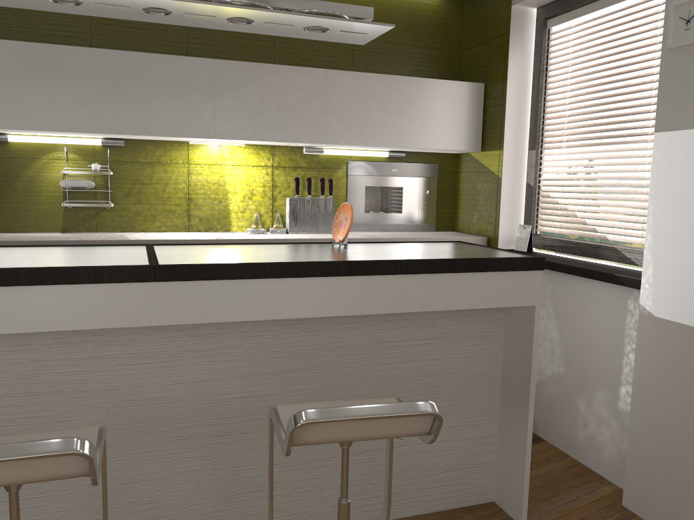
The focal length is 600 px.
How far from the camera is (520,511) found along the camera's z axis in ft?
8.25

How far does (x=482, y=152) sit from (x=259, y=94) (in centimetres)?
149

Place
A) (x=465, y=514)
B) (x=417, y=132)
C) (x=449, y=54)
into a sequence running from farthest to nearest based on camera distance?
(x=449, y=54) > (x=417, y=132) > (x=465, y=514)

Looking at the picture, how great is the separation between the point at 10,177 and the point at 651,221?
325cm

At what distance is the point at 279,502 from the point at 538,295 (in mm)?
1308

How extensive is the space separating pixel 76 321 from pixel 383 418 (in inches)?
39.3

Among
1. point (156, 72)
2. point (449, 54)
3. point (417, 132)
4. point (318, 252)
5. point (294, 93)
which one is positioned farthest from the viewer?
point (449, 54)

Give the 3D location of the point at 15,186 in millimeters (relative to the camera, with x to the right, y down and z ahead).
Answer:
(-1836, -408, 3334)

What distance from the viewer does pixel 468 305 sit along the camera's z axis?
2.29 m

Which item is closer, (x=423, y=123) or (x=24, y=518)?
(x=24, y=518)

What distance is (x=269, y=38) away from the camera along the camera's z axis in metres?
3.69

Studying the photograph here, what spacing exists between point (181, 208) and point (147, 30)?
104 centimetres

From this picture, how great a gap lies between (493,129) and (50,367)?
2.87 m

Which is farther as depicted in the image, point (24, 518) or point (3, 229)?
point (3, 229)

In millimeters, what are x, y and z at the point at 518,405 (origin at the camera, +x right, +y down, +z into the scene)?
(716, 611, 2516)

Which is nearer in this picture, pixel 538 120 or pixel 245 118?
pixel 245 118

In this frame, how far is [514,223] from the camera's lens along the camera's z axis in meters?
3.79

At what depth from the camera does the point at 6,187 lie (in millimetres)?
3319

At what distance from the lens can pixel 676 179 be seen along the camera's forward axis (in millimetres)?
2396

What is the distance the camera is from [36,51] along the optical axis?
118 inches

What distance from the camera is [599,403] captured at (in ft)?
9.75

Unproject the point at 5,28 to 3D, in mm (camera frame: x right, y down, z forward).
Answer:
(-1833, -1241, 3223)

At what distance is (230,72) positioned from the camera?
3.32 metres
